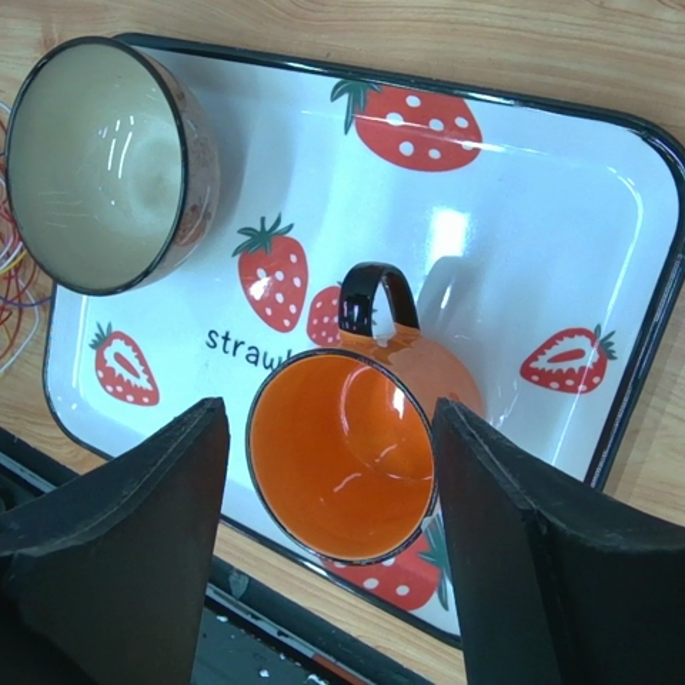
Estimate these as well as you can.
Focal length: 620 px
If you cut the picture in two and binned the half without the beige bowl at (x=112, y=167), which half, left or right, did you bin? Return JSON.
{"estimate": "right"}

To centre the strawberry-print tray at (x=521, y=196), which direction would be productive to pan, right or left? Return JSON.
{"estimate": "right"}

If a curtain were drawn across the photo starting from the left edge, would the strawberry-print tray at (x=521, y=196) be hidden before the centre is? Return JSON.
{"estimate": "no"}

